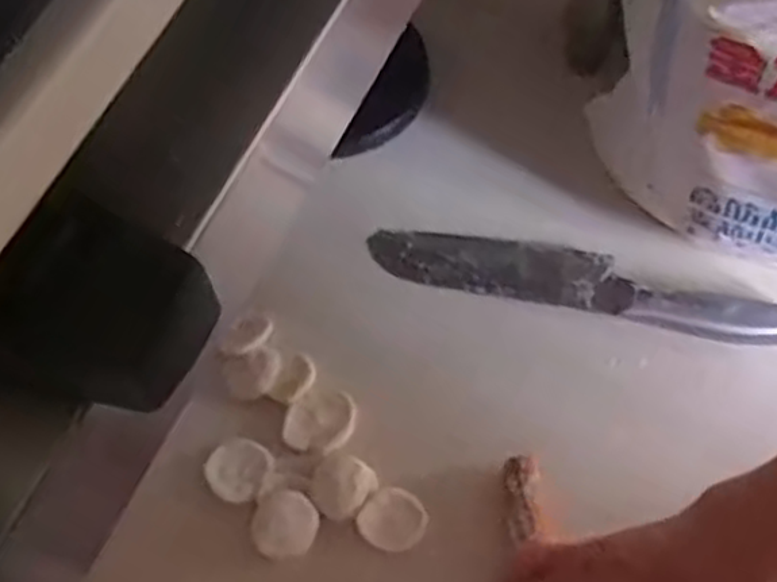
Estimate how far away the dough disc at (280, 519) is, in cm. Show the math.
Edge pixels: (285, 489), (285, 558)
Real size: about 4.1 cm
Apparent size = 558 - 489 = 69 px
Focal length: about 900 px
Distance from the camera = focal length * real size / apparent size = 900 * 4.1 / 69 = 53.5 cm
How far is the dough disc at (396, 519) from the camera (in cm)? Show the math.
Edge pixels: (367, 500), (420, 540)
Real size: about 3.9 cm
Apparent size = sqrt((420 - 367)^2 + (540 - 500)^2) = 66 px
Distance from the camera = focal length * real size / apparent size = 900 * 3.9 / 66 = 53.2 cm
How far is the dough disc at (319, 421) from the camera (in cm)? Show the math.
Edge pixels: (283, 421), (356, 421)
Real size: about 4.4 cm
Apparent size = 356 - 283 = 73 px
Distance from the camera = focal length * real size / apparent size = 900 * 4.4 / 73 = 54.2 cm
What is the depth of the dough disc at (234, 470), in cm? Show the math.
Edge pixels: (254, 441), (219, 498)
Real size: about 4.0 cm
Apparent size = sqrt((254 - 219)^2 + (498 - 441)^2) = 67 px
Distance from the camera = focal length * real size / apparent size = 900 * 4.0 / 67 = 53.7 cm
